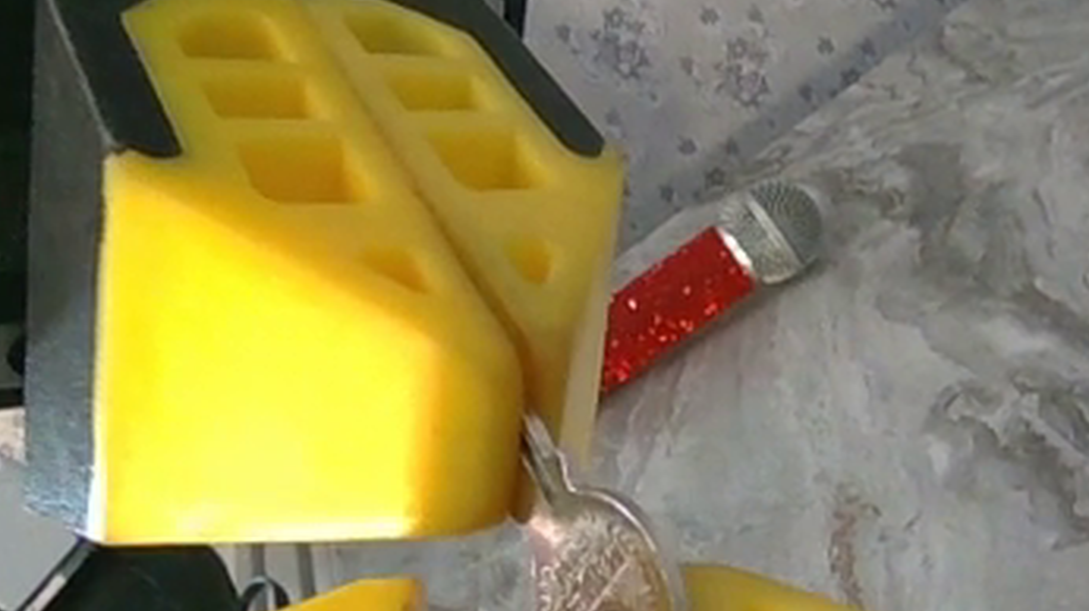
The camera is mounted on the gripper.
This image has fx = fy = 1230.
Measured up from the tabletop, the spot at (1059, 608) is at 0.0 centimetres.
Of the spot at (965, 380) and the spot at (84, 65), the spot at (965, 380) is lower.
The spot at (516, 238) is 26.8 centimetres above the tabletop.
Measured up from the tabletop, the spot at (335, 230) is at 27.9 centimetres.
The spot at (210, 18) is 29.6 centimetres above the tabletop.
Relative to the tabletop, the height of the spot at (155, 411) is 27.5 centimetres.
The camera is 30.4 centimetres above the tabletop.
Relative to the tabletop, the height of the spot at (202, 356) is 27.7 centimetres.
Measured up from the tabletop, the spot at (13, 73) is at 30.2 centimetres.
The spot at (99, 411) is 27.6 centimetres above the tabletop.
